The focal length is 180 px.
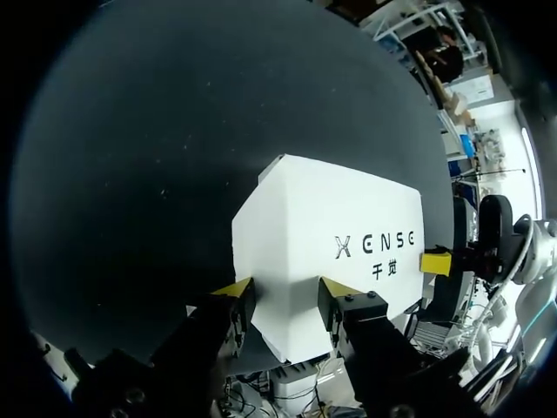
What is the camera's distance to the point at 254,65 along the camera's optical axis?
14.4cm

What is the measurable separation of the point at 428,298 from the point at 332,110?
132.5 centimetres

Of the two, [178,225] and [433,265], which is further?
[433,265]

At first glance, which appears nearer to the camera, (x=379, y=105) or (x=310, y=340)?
(x=310, y=340)

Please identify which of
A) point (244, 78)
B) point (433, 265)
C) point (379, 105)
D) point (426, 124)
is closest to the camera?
point (244, 78)

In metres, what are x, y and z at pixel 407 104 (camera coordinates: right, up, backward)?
(0.292, 0.269, -0.309)

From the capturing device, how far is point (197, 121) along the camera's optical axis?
12.1cm

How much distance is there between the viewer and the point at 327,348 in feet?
0.38

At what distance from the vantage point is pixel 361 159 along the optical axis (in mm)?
200

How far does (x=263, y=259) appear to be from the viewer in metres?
0.12

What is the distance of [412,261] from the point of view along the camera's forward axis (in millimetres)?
175

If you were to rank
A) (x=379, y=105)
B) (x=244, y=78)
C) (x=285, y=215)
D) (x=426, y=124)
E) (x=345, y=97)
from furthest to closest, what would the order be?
(x=426, y=124) > (x=379, y=105) > (x=345, y=97) > (x=244, y=78) > (x=285, y=215)

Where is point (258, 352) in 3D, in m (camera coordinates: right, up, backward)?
(-0.025, -0.124, -0.132)

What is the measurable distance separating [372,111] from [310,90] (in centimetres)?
11.5

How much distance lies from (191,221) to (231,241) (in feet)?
0.11

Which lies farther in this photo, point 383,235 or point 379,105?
point 379,105

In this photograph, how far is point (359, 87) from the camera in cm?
21.8

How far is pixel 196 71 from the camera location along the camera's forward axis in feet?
0.38

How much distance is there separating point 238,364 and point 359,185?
192 millimetres

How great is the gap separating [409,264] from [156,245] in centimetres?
24.6

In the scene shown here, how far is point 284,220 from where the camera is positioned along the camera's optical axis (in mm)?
111

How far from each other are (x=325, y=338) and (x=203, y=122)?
19.6cm

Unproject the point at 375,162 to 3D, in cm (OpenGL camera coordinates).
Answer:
(11.6, 6.9, -21.3)
